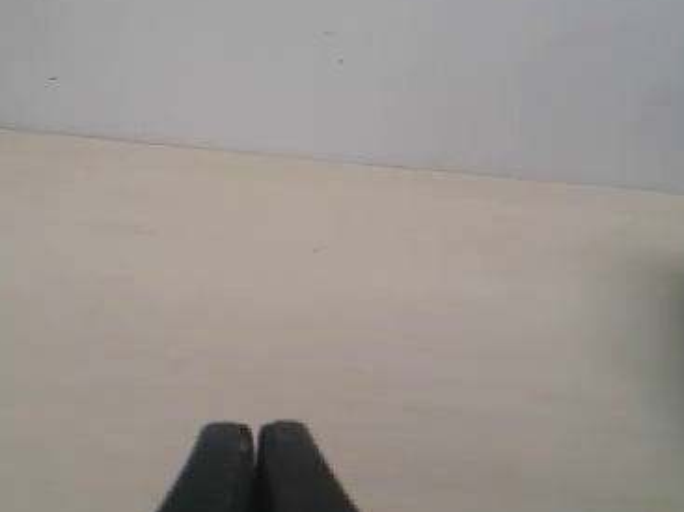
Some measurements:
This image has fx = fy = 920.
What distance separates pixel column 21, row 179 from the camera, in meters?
Looks like 0.612 meters.

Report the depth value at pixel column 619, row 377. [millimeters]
Pixel column 619, row 377 sits about 519 millimeters away.

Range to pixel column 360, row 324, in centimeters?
It's about 52.2 centimeters away.

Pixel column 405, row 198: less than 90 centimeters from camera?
yes

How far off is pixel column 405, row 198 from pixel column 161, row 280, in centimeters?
About 22.0 centimeters.

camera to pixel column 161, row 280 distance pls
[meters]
I'd say 0.528 meters.

